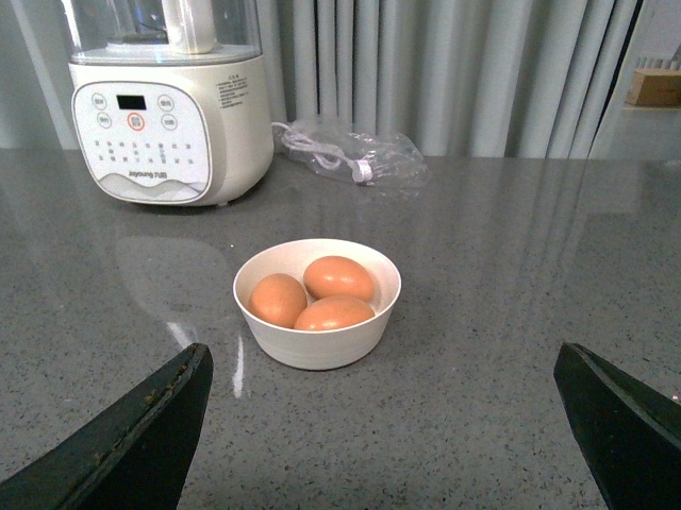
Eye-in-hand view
**Question:** you're the gripper. is the white bowl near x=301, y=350 less than 300 millimeters from your fingertips?
**Answer:** yes

